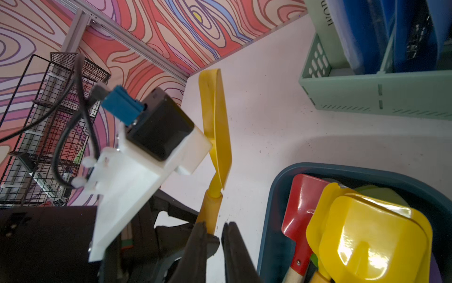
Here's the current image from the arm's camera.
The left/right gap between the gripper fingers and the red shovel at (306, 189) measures 12 centimeters right.
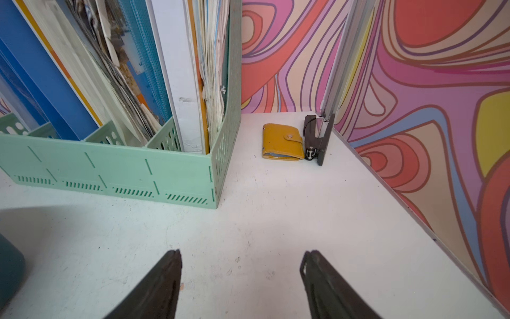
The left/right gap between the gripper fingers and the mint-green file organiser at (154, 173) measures 12 centimeters left.
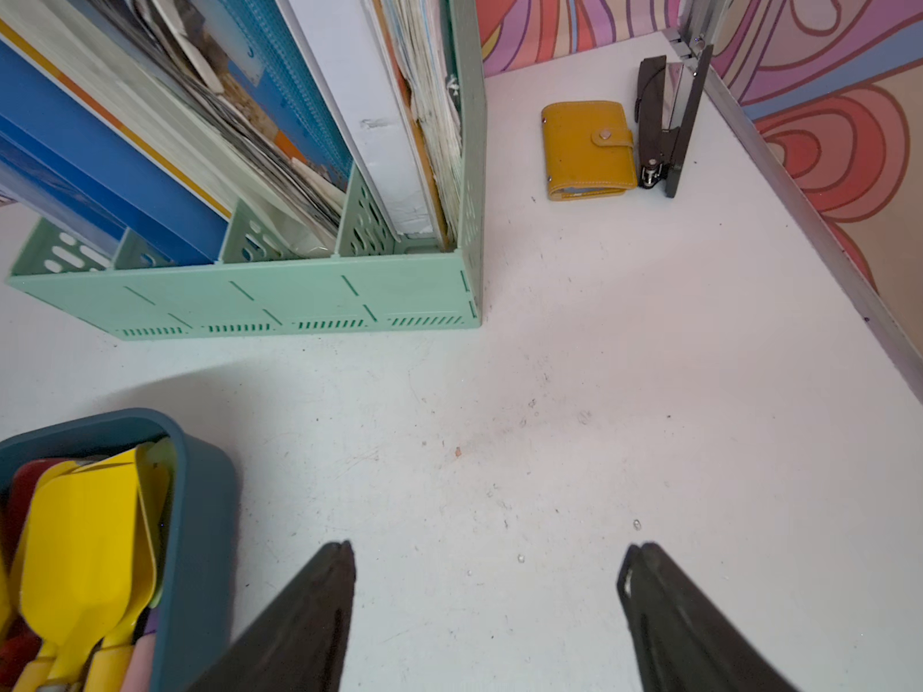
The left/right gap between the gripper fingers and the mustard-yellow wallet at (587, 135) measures 8 centimeters right.
